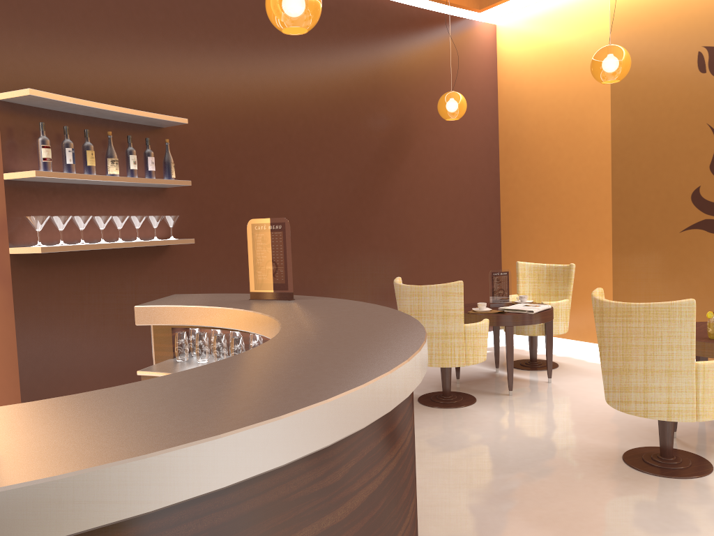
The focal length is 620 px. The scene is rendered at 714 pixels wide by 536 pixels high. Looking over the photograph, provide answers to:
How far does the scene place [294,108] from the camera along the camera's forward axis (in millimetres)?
5696

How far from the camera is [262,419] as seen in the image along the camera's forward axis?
1.18 m

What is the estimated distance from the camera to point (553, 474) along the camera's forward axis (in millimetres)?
3526

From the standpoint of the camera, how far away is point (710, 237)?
5.55 metres

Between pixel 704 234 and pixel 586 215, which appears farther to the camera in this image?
pixel 586 215

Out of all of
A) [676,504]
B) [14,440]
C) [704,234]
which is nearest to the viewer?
[14,440]

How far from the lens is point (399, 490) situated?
1.73 metres

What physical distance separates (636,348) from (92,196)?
3.46 m

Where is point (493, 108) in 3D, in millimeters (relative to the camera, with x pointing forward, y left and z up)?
(7465, -1646, 1924)

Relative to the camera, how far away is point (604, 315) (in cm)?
352

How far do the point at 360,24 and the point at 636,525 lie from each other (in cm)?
511

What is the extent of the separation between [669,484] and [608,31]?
183 inches

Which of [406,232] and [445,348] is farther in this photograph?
[406,232]

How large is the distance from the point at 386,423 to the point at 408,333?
0.46m

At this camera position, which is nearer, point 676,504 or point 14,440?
point 14,440

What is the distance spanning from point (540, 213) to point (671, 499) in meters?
4.35

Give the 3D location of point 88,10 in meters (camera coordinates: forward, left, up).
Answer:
(4.05, 1.76, 1.68)

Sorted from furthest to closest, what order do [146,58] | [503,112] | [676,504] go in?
[503,112] > [146,58] > [676,504]

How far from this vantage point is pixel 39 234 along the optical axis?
3572mm

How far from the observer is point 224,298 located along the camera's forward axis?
330cm

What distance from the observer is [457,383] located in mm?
5594

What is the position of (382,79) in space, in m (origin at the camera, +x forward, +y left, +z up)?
(6.45, -0.27, 1.97)

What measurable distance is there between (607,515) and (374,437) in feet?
6.70
